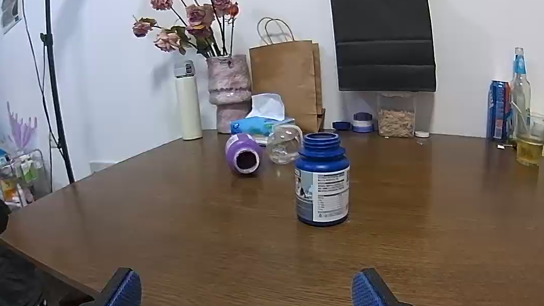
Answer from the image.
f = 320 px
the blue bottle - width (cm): 5.9
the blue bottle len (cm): 10.3
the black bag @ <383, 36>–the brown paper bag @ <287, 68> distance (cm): 29.3
